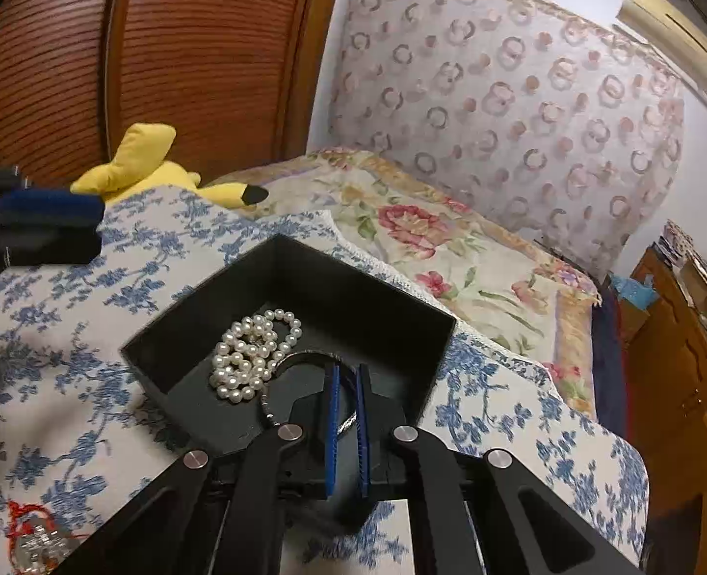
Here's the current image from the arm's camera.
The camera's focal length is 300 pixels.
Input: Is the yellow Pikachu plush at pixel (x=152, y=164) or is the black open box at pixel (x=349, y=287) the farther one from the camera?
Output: The yellow Pikachu plush.
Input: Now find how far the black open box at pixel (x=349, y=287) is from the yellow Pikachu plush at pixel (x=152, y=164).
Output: 0.546 metres.
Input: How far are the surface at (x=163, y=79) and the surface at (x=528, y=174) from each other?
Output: 1.836 metres.
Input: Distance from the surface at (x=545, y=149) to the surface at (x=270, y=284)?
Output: 1.851 metres.
